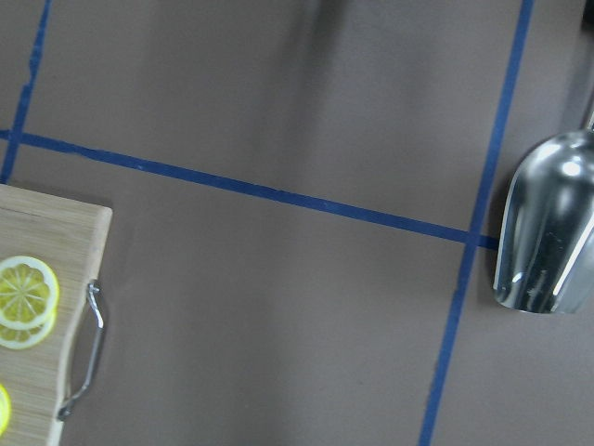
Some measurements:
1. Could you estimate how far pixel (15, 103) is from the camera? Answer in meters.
Approximately 0.372 m.
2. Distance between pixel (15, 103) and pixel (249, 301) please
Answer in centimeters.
roughly 26.6 cm
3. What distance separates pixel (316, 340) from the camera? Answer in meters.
It's about 0.364 m away.
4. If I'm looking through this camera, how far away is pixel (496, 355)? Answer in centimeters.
36.1 cm.
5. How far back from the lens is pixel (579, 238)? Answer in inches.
Depth: 13.1 in.
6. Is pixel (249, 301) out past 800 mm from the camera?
no
